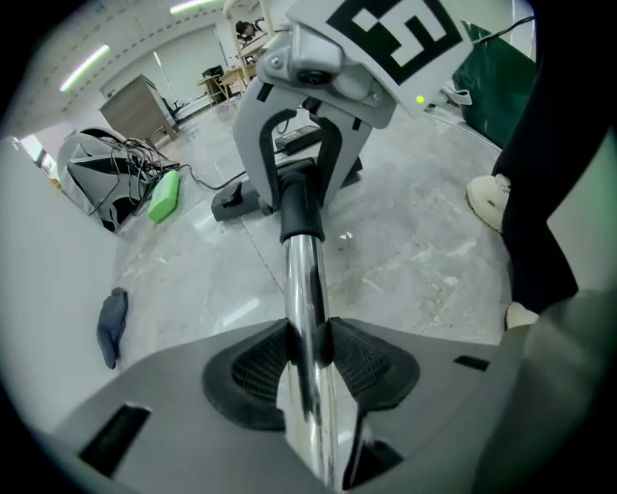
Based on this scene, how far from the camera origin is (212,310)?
0.530ft

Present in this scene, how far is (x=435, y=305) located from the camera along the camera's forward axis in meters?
0.131

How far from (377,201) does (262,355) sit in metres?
0.234

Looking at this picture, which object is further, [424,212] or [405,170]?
[405,170]

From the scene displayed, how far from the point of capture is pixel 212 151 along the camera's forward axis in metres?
0.417

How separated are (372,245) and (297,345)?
142 mm

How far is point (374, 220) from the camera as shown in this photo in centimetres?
19.3

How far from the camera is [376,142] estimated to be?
0.295m

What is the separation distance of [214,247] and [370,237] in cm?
23.0

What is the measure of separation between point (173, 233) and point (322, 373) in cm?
35.3

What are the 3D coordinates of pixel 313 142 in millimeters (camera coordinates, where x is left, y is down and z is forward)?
(-15, -253, 302)

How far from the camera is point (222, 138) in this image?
1.584 ft

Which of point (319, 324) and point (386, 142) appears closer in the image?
point (319, 324)

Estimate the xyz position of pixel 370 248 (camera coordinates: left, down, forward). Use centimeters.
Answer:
(-7.9, 0.0, 17.5)

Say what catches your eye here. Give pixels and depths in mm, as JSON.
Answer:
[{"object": "wand", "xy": [304, 290], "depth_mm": 110}]

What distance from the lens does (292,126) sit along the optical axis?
1.328ft

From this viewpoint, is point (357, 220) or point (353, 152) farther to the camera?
point (357, 220)

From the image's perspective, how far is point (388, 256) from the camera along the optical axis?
0.547 feet
